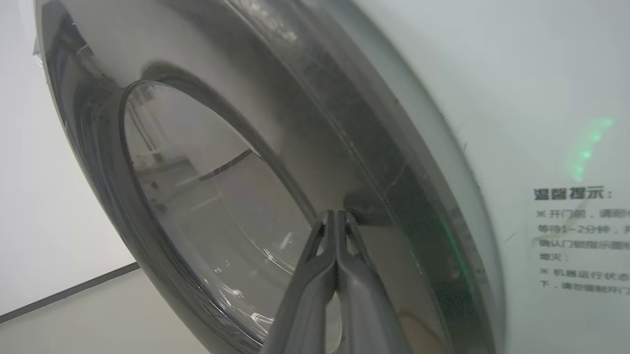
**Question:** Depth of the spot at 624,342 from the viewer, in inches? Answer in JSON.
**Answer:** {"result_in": 3.4}

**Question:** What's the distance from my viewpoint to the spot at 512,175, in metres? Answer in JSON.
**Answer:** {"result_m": 0.086}

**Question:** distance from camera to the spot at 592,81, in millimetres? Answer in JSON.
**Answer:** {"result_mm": 66}

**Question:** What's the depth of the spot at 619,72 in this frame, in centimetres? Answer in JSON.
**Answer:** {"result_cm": 6.2}

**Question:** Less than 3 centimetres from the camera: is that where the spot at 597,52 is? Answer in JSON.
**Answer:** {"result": false}

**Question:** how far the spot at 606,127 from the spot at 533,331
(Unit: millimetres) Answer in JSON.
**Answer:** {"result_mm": 80}

